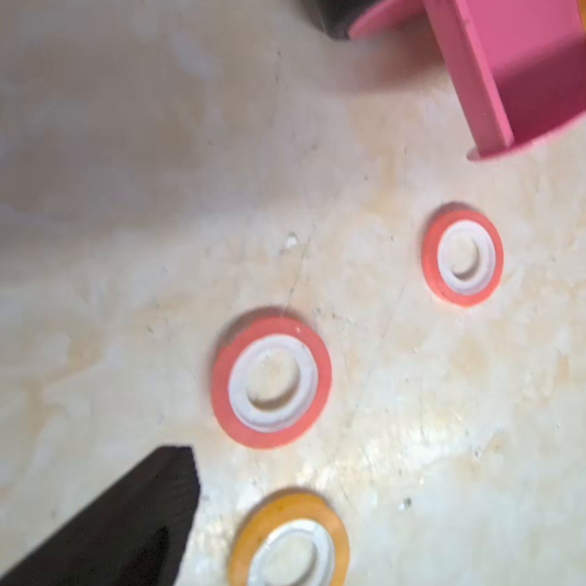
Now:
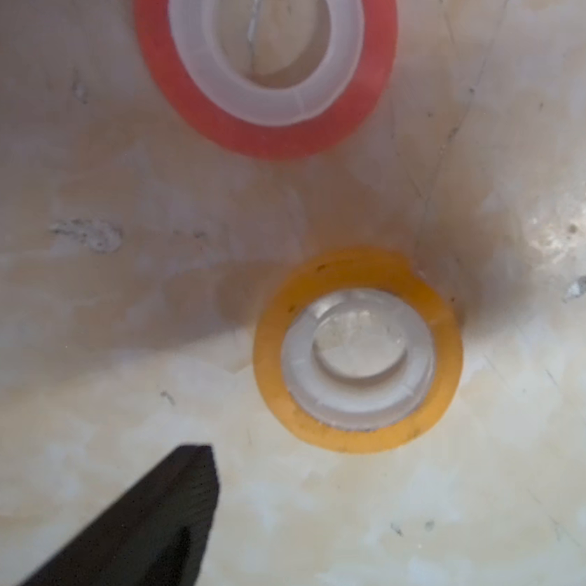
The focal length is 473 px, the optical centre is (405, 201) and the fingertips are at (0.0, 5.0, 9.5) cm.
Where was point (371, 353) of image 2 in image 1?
[293, 567]
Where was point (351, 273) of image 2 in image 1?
[293, 511]
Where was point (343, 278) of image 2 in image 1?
[288, 515]
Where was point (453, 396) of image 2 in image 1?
out of view
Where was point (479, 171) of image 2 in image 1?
[358, 445]
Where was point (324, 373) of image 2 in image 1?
out of view
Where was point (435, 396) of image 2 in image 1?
out of view
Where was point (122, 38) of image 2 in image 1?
[191, 388]
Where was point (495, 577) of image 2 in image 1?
out of view
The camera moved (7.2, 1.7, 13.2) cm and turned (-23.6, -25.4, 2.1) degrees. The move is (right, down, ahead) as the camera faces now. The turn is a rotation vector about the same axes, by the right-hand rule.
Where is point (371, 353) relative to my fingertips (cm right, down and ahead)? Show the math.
In image 1: (293, 567)
Lens distortion: small
Corrected for the turn = (293, 567) rotated by (23.6, 25.4, -2.1) degrees = (518, 318)
Parallax in x = 518 - 371 = 147 px
Pixels from centre = 518 - 405 = 113 px
Depth = (focal length × move right - pixels from centre × move ahead) / parallax = (473 × 7.2 - 113 × 13.2) / 147 = (3405.6 - 1491.6) / 147 = 1914 / 147 = 13.0 cm
Right of the camera ≈ -0.9 cm
Down from the camera ≈ 3.9 cm
From the fingertips = (right, down, depth) - fingertips = (-0.9, 3.9, 13.0) - (0.0, 5.0, 9.5) = (-0.9, -1.1, 3.5) cm
If I closed now, would that point be between the fingertips? no
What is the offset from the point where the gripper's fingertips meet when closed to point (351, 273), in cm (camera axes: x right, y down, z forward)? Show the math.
In image 1: (293, 511)
Lens distortion: small
Corrected for the turn = (293, 511) rotated by (23.6, 25.4, -2.1) degrees = (516, 279)
Parallax in x = 516 - 351 = 165 px
Pixels from centre = 516 - 405 = 111 px
Depth = (focal length × move right - pixels from centre × move ahead) / parallax = (473 × 7.2 - 111 × 13.2) / 165 = (3405.6 - 1465.2) / 165 = 1940.4 / 165 = 11.8 cm
Right of the camera = (x - centre x) × depth / focal length = (351 - 405) × 11.8 / 473 = -1.3 cm
Down from the camera = (y - centre y) × depth / focal length = (273 - 201) × 11.8 / 473 = 1.8 cm
From the fingertips = (right, down, depth) - fingertips = (-1.3, 1.8, 11.8) - (0.0, 5.0, 9.5) = (-1.3, -3.2, 2.3) cm
If I closed now, would that point be between the fingertips? no
